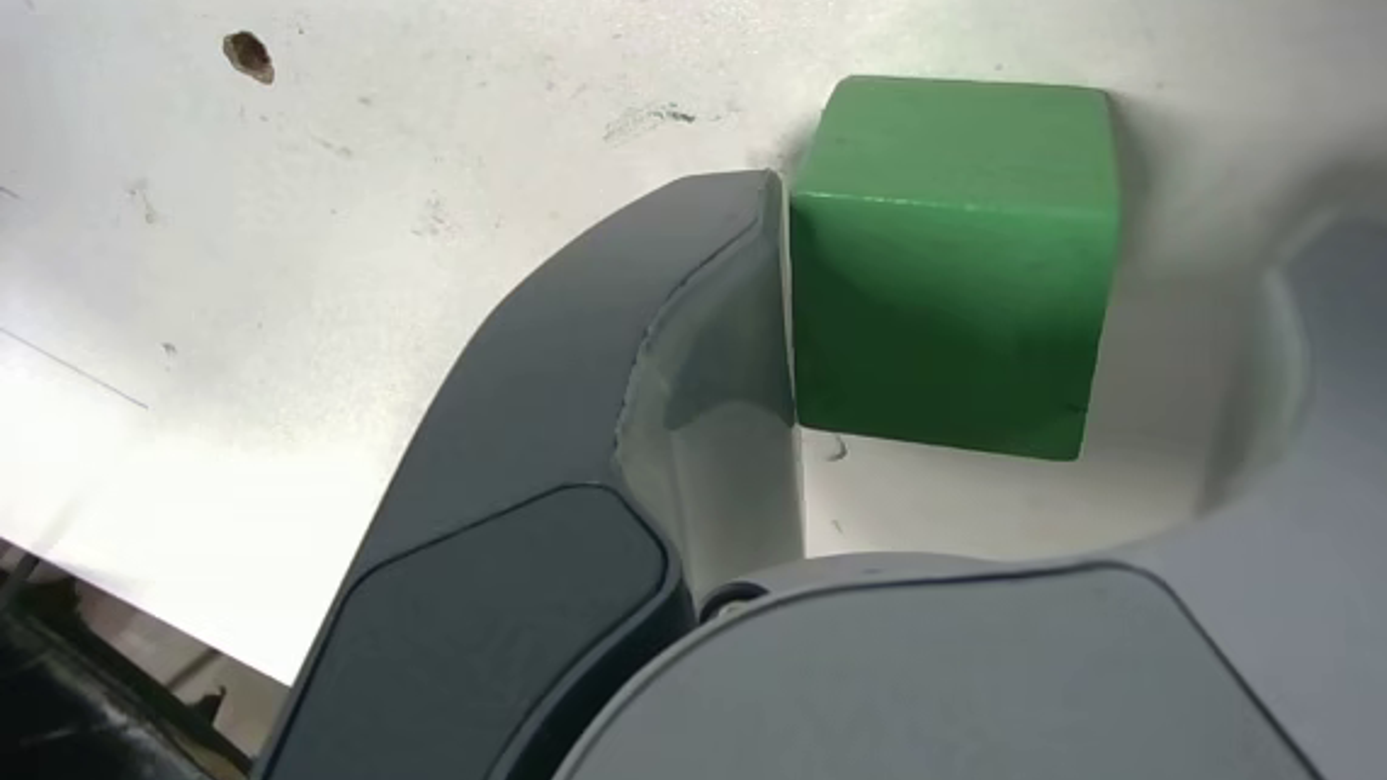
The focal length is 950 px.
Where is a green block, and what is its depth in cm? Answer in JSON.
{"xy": [953, 232], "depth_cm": 11.3}
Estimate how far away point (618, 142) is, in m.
0.167
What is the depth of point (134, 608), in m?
0.313
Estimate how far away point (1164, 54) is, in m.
0.137
